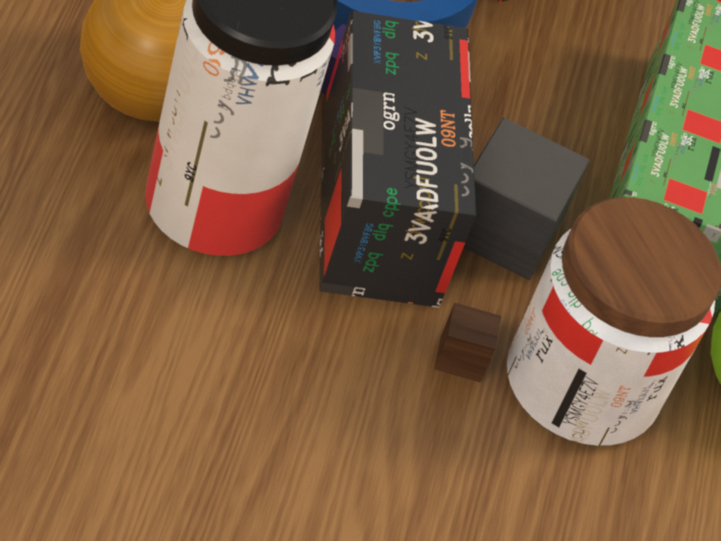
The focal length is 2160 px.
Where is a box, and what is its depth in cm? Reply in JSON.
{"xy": [396, 161], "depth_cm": 101.7}
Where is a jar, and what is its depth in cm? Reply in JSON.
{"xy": [613, 321], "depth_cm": 95.9}
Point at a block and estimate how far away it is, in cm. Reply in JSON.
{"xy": [521, 196], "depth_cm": 105.4}
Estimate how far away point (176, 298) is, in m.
1.031
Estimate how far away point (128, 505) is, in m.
0.955
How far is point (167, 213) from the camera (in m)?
1.036
